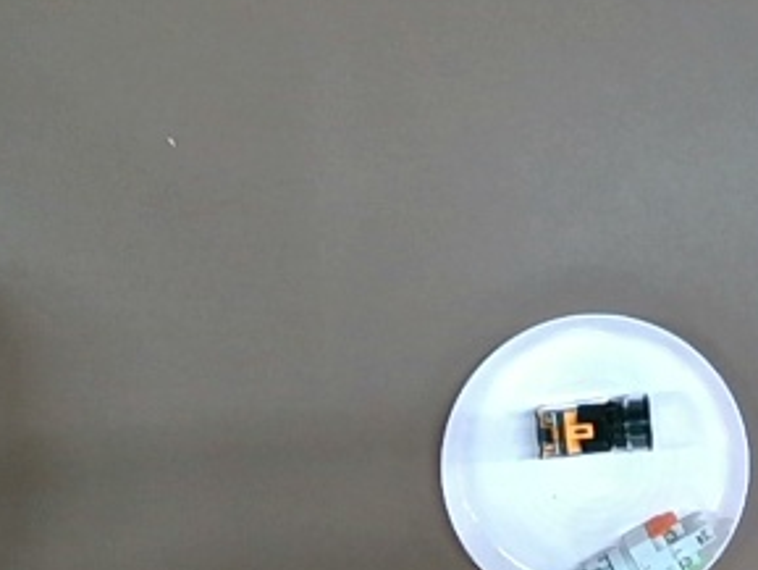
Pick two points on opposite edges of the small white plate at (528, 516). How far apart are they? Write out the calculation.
True size ≈ 18.5 cm
Opposite edges: (441, 467), (748, 467)
Size in the image = 748 - 441 = 307 px
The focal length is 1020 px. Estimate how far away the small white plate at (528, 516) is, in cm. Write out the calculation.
Depth = focal length × true size / size in the image = 1020 × 18.5 / 307 = 61.5 cm
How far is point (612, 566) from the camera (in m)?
0.608
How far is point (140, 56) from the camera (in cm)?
60.7
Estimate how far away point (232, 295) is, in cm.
61.9
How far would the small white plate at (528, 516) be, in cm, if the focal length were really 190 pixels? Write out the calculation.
Depth = focal length × true size / size in the image = 190 × 18.5 / 307 = 11.4 cm
